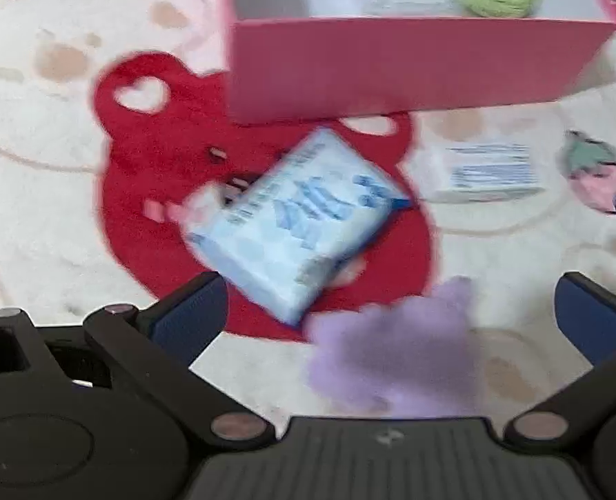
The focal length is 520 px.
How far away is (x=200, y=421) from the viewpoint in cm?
7.0

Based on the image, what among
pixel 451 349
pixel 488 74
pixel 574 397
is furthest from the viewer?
pixel 488 74

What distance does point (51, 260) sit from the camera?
0.308m

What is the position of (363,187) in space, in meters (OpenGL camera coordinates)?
(0.035, 0.040, -0.327)

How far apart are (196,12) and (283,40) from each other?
0.156 m

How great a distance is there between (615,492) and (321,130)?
318 millimetres

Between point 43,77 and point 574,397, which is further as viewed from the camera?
point 43,77

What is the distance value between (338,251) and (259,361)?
3.20 inches

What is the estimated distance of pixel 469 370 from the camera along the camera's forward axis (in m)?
0.284

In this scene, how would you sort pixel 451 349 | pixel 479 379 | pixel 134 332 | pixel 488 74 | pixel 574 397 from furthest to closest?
pixel 488 74 → pixel 479 379 → pixel 451 349 → pixel 134 332 → pixel 574 397

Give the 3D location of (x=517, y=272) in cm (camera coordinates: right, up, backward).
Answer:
(14.4, -1.9, -34.0)

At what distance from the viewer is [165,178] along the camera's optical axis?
0.335 meters

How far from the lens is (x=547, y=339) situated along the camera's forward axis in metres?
0.321

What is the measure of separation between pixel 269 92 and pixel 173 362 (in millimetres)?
263

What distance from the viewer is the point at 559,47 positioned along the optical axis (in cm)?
31.5

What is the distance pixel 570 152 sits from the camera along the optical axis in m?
0.380

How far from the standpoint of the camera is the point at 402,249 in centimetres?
34.0

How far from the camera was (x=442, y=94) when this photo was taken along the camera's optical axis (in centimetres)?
35.5

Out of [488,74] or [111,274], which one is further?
[488,74]

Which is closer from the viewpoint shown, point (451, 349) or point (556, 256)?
point (451, 349)

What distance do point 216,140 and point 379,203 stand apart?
12.1 cm

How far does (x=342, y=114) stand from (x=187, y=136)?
113 mm

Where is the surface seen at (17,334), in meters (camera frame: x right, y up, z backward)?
(-0.054, -0.018, -0.084)
